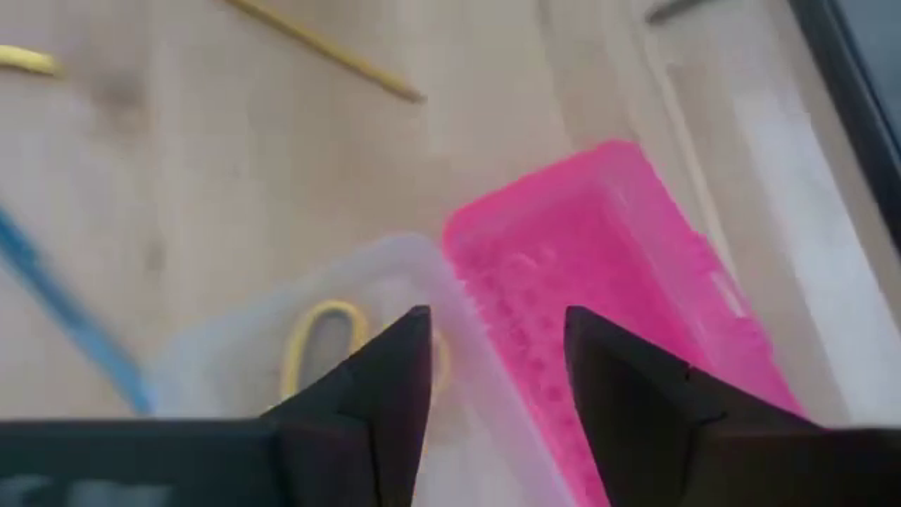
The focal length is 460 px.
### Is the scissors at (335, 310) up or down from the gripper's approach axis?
down

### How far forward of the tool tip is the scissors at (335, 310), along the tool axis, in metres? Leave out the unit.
0.10

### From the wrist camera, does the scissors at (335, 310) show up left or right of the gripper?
left

